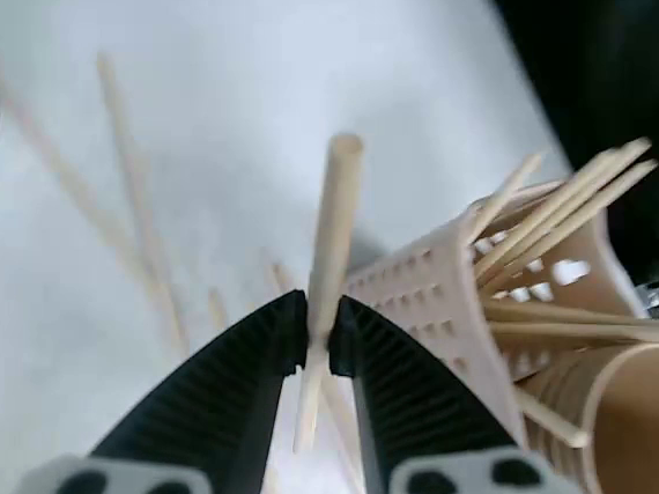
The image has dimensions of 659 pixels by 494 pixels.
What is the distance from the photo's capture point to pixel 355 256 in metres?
0.37

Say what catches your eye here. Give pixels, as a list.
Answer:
- basket (430, 304)

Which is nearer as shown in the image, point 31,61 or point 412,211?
point 31,61

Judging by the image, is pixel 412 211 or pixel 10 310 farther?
pixel 412 211

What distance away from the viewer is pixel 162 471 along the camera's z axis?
7.7cm

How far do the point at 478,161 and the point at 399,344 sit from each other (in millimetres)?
340

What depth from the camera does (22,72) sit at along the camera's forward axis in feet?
1.02

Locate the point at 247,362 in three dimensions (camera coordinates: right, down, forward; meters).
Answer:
(-0.017, 0.024, 0.109)

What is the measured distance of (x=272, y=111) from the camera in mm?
367

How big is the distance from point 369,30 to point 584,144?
244 mm

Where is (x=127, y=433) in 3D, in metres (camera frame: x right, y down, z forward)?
(-0.034, 0.031, 0.088)

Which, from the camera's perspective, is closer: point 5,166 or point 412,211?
point 5,166

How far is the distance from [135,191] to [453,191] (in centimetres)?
23.4

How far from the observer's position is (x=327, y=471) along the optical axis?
322mm

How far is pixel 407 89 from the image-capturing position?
42.1 cm

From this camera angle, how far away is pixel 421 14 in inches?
17.29

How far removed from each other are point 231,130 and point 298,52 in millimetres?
88

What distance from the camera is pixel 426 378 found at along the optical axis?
10.4 centimetres
